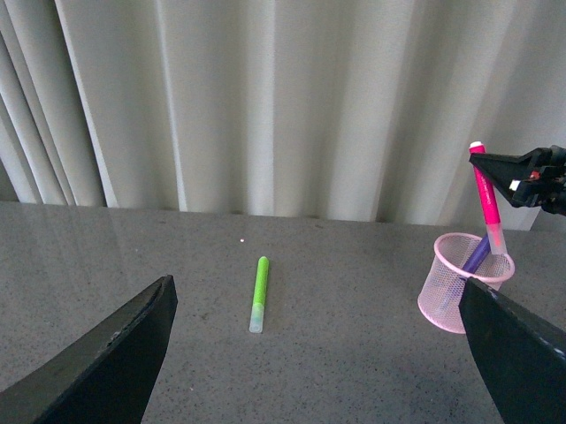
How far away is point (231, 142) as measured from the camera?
61.1 cm

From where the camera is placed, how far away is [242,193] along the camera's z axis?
66.8 cm

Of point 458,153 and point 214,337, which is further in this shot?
point 458,153

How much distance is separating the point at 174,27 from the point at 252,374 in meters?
0.453

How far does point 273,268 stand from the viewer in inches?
20.97

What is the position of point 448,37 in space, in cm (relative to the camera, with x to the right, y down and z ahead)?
(24.5, -26.5, 51.5)

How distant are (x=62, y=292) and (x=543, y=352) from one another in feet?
1.752

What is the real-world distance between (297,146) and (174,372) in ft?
1.266

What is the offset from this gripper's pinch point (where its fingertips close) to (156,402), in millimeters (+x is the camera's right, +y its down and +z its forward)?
(-134, 161, 243)

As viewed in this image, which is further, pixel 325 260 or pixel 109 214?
pixel 109 214

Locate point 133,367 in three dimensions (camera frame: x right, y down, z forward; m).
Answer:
(-0.033, 0.033, 0.077)

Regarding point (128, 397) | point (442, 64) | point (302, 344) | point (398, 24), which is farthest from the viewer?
point (442, 64)

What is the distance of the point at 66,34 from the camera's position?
0.474 metres

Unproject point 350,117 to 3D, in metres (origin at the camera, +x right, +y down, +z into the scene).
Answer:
(0.110, -0.162, 0.569)

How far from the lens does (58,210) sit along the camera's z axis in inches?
25.54

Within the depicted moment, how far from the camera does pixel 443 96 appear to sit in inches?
21.69

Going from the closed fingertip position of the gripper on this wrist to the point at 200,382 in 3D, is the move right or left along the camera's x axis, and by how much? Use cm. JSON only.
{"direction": "left", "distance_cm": 9.5}

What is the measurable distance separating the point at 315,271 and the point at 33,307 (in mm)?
377

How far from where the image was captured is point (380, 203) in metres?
0.671

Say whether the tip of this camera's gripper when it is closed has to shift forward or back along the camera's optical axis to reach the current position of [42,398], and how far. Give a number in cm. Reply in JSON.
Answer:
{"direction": "back", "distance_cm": 4.4}

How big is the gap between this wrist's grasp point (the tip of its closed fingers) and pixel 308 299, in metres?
0.386

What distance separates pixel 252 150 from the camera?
604mm

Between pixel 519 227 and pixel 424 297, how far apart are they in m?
0.351

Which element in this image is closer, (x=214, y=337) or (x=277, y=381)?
(x=277, y=381)

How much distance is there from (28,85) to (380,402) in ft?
2.112

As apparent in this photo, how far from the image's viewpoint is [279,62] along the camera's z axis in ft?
1.665

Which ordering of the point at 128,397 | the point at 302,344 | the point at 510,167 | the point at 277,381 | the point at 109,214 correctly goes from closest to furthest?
the point at 128,397 < the point at 510,167 < the point at 277,381 < the point at 302,344 < the point at 109,214
